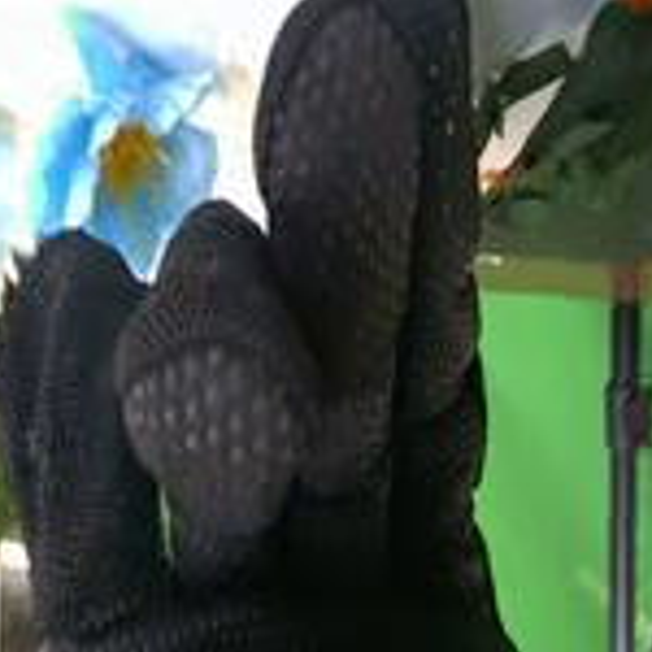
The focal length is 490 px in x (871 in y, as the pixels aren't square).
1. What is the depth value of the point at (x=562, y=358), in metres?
1.228
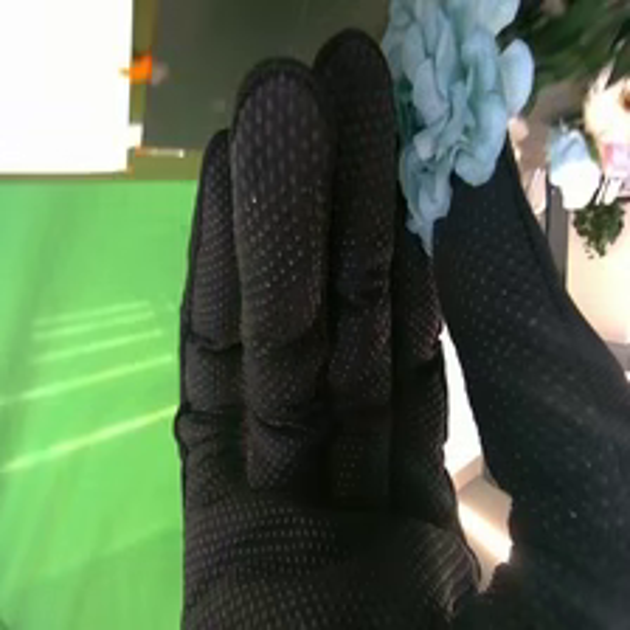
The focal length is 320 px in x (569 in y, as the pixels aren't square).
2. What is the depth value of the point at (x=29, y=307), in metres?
0.925
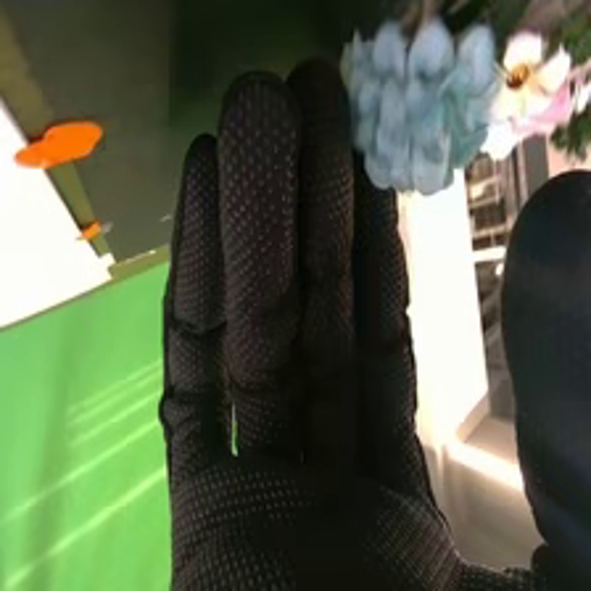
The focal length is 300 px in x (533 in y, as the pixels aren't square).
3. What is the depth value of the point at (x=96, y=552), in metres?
1.036
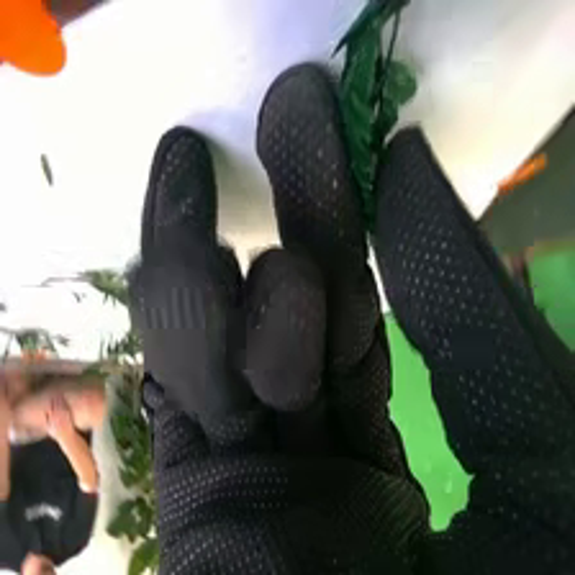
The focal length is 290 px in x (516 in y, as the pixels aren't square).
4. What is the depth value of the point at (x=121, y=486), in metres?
2.632
